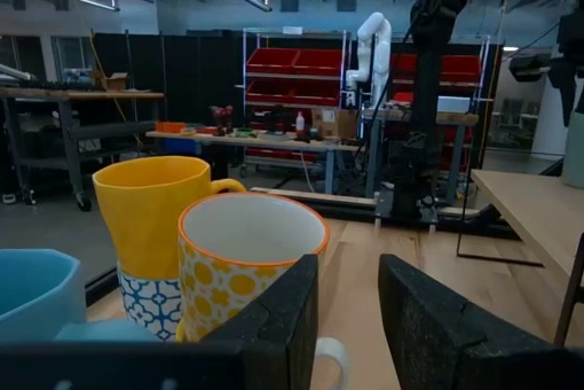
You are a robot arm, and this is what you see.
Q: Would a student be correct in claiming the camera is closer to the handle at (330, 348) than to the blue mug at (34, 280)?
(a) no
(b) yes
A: (a)
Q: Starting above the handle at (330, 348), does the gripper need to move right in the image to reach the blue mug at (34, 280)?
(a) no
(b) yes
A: (a)
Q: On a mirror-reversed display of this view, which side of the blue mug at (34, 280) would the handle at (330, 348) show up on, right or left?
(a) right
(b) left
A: (b)
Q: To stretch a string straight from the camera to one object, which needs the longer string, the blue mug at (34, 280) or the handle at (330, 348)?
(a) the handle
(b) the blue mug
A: (a)
